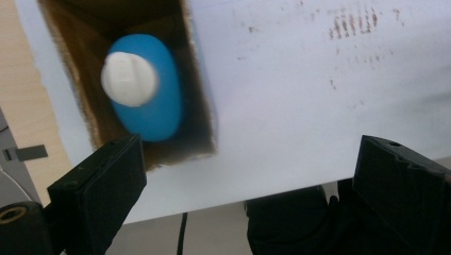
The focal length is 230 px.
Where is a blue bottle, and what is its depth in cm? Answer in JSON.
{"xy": [139, 73], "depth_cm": 14.8}
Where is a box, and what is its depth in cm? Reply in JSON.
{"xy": [88, 23], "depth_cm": 21.4}
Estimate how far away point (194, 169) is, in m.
0.365
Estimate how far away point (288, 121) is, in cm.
35.6
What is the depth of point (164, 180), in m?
0.366
